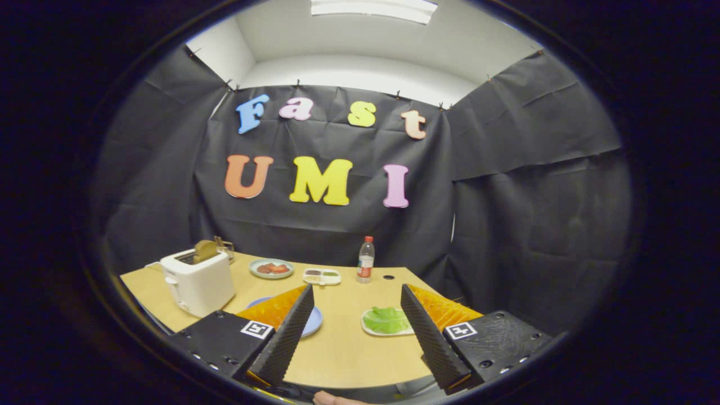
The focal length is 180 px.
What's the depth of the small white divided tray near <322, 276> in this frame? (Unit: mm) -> 701
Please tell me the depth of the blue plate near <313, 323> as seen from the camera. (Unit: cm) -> 34.9
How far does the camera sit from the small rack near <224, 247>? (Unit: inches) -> 23.6
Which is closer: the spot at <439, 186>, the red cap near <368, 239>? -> red cap near <368, 239>
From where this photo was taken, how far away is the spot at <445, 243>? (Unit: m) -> 1.071
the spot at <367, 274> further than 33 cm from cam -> yes
